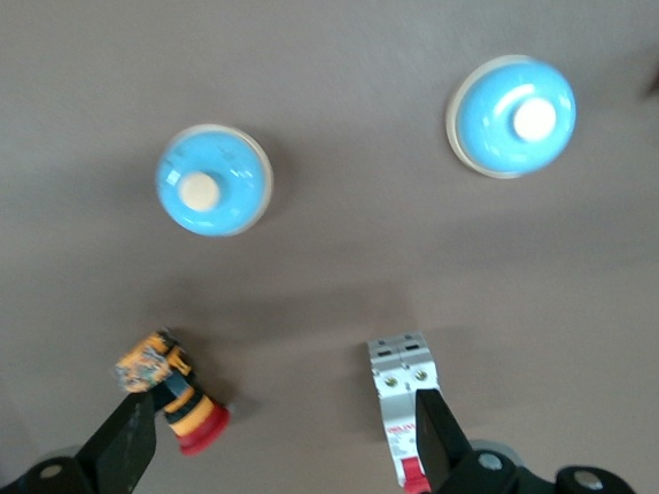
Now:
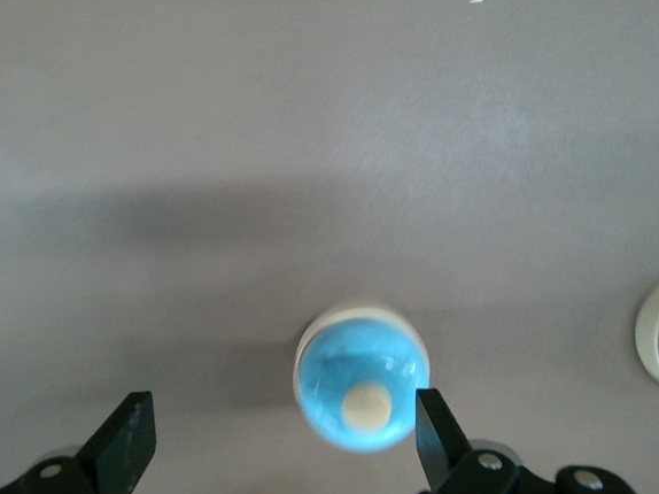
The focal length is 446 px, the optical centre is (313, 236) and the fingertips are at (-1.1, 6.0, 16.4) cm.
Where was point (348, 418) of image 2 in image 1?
[187, 202]
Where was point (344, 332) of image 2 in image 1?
[185, 140]
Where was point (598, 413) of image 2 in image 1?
[423, 198]
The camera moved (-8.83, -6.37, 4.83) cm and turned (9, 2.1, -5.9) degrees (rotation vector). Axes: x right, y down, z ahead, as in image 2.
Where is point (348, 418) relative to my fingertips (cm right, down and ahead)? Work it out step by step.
In image 1: (187, 202)
Lens distortion: small
Corrected for the turn = (187, 202) rotated by (-9, -2.1, 5.9) degrees = (170, 258)
Parallax in x = 170 - 348 = -178 px
Pixels from centre = 170 - 313 = -143 px
Depth = (focal length * move right - pixels from centre * move ahead) / parallax = (446 * (-8.83) - (-143) * 4.83) / (-178) = (-3938.18 - (-690.69)) / (-178) = -3247.49 / (-178) = 18.2 cm
Right of the camera = (x - centre x) * depth / focal length = (348 - 313) * 18.2 / 446 = 1.4 cm
Down from the camera = (y - centre y) * depth / focal length = (418 - 236) * 18.2 / 446 = 7.4 cm
Offset = (right, down, depth) - fingertips = (1.4, 7.4, 18.2) - (-1.1, 6.0, 16.4) = (2.5, 1.4, 1.8) cm
Would closing now pinch that exact spot? no
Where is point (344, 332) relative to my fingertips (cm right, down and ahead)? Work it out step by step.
In image 1: (185, 140)
Lens distortion: small
Corrected for the turn = (185, 140) rotated by (-9, -2.1, 5.9) degrees = (177, 198)
Parallax in x = 177 - 344 = -167 px
Pixels from centre = 177 - 313 = -136 px
Depth = (focal length * move right - pixels from centre * move ahead) / parallax = (446 * (-8.83) - (-136) * 4.83) / (-167) = (-3938.18 - (-656.88)) / (-167) = -3281.3 / (-167) = 19.6 cm
Right of the camera = (x - centre x) * depth / focal length = (344 - 313) * 19.6 / 446 = 1.4 cm
Down from the camera = (y - centre y) * depth / focal length = (332 - 236) * 19.6 / 446 = 4.2 cm
Offset = (right, down, depth) - fingertips = (1.4, 4.2, 19.6) - (-1.1, 6.0, 16.4) = (2.5, -1.8, 3.2) cm
Would closing now pinch that exact spot? no
